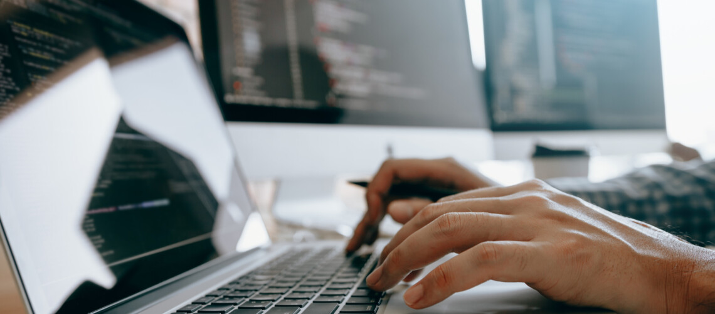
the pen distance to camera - 14 in
